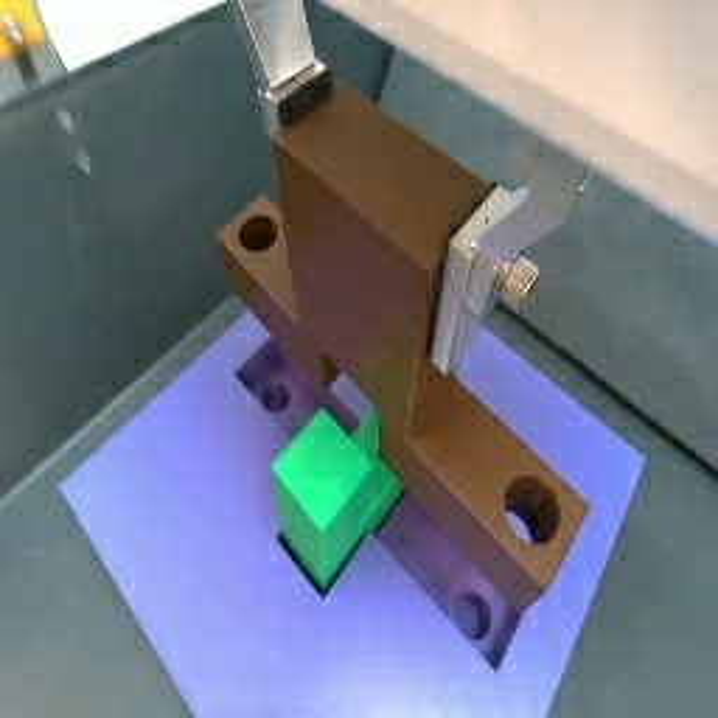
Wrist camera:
Input: Estimate the camera's range to the spot at pixel 105,587.
Output: 254 millimeters
Input: Checking: how far is the spot at pixel 430,46 from my camera right now?
Output: 79 millimeters
Input: Does the spot at pixel 626,422 lie farther from the camera than the spot at pixel 523,23?
Output: yes
